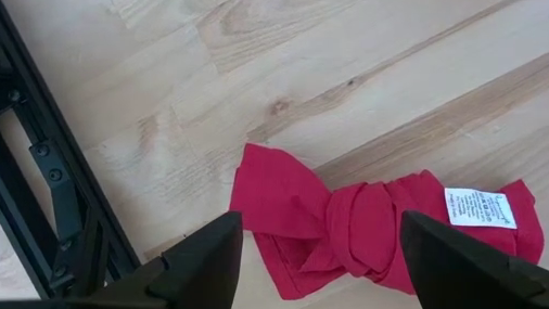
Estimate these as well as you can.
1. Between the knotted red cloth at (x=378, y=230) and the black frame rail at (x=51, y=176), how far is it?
23 cm
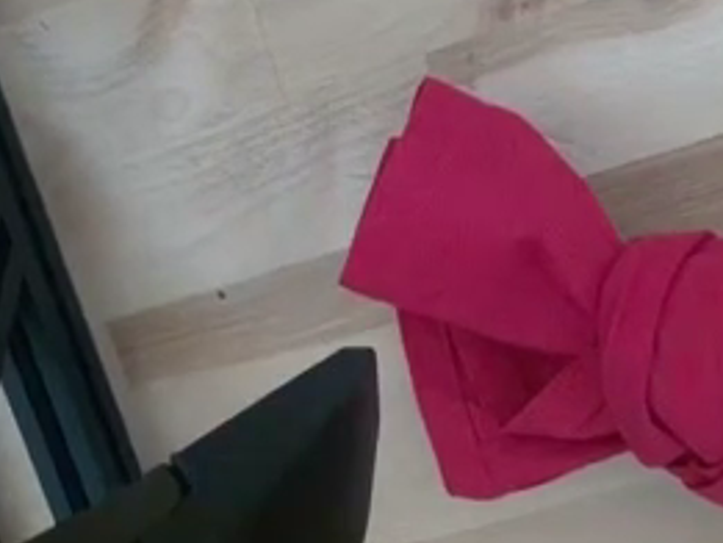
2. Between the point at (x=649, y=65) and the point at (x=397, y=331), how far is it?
11 cm
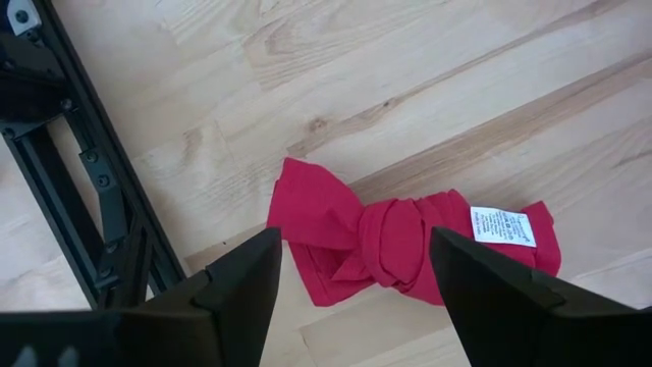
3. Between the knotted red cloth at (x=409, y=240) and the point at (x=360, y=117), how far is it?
10 cm
